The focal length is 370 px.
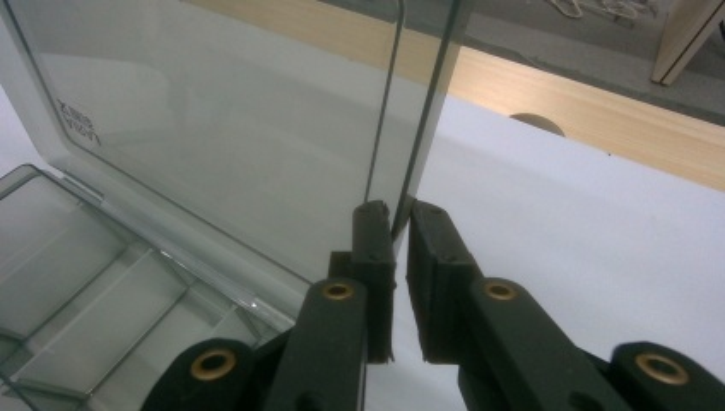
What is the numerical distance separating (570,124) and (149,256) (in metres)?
0.295

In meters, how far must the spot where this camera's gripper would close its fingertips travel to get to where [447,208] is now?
0.115

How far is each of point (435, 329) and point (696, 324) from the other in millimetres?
180

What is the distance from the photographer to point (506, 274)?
0.194 metres

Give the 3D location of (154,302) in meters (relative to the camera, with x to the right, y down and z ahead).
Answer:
(-0.096, 0.044, 0.172)

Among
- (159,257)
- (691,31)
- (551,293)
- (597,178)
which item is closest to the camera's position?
(159,257)

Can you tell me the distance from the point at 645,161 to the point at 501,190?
0.125 metres

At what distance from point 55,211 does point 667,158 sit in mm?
396

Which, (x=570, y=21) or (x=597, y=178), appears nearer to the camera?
(x=597, y=178)

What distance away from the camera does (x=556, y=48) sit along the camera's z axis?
1420mm

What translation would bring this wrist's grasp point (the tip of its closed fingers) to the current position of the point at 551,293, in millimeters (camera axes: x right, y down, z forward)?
(88, 36, 76)

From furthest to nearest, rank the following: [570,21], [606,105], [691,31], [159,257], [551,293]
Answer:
[570,21] → [691,31] → [606,105] → [551,293] → [159,257]

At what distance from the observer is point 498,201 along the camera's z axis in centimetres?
22.1

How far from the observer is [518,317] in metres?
0.061

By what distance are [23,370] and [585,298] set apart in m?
0.241

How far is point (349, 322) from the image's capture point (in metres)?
0.062

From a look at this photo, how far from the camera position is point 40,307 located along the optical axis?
175 mm

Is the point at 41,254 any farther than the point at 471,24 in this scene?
No

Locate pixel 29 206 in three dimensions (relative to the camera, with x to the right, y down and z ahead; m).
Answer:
(-0.174, 0.000, 0.193)

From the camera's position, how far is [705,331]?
0.580 ft

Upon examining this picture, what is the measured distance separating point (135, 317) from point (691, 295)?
0.269 meters

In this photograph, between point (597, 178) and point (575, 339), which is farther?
point (597, 178)

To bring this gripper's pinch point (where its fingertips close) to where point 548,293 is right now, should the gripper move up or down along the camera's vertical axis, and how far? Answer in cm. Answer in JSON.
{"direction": "down", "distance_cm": 3.6}

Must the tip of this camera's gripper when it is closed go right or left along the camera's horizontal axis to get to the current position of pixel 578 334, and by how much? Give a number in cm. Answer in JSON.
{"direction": "right", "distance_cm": 9.6}

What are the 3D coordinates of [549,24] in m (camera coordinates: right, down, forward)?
(0.777, -0.748, 1.516)

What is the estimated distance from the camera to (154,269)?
16.2 cm

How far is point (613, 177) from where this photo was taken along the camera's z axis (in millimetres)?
229
